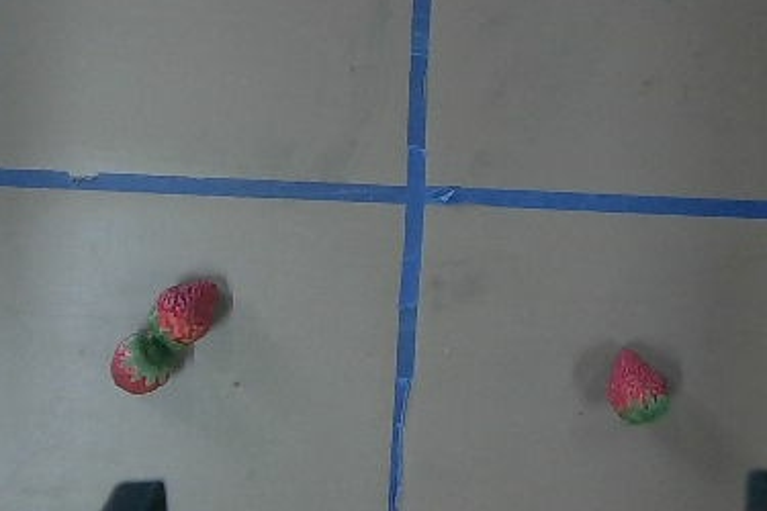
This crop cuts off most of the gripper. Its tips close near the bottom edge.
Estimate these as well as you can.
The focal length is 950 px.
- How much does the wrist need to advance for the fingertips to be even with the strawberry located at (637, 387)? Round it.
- Roughly 33 centimetres
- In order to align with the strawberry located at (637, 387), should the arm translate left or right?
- Right
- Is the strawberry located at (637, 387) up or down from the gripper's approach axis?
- Down
